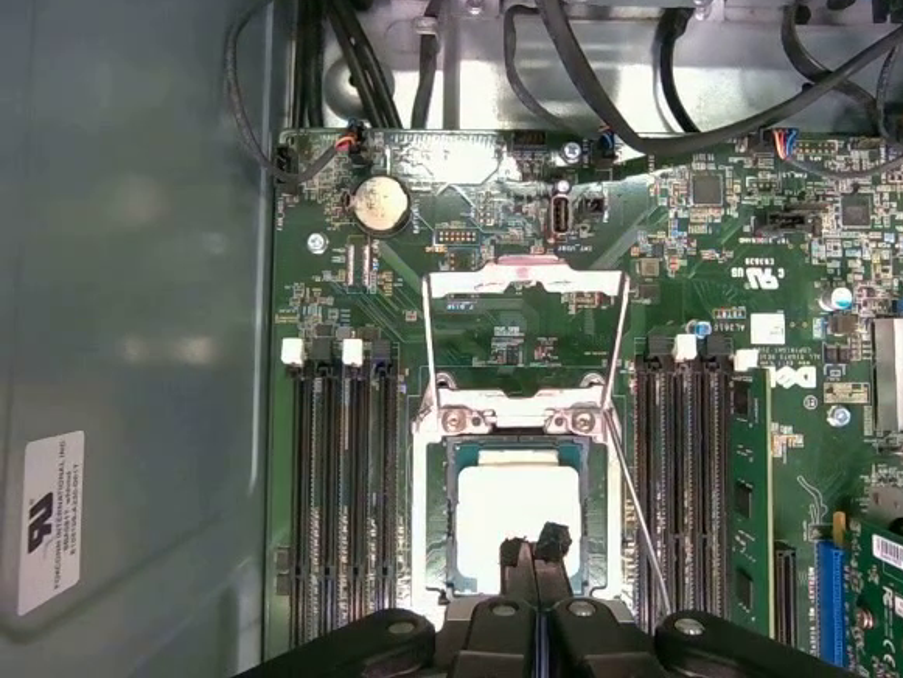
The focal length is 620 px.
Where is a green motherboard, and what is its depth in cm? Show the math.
Pixel: (709, 291)
Opposite edges: (271, 395), (877, 406)
Span in the image = √((877 - 271)² + (406 - 395)²) = 606 px
Actual span ≈ 22.7 cm
Depth = focal length × actual span / span in the image = 620 × 22.7 / 606 = 23.2 cm
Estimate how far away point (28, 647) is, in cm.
10.6
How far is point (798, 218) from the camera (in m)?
0.23
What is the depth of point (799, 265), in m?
0.23
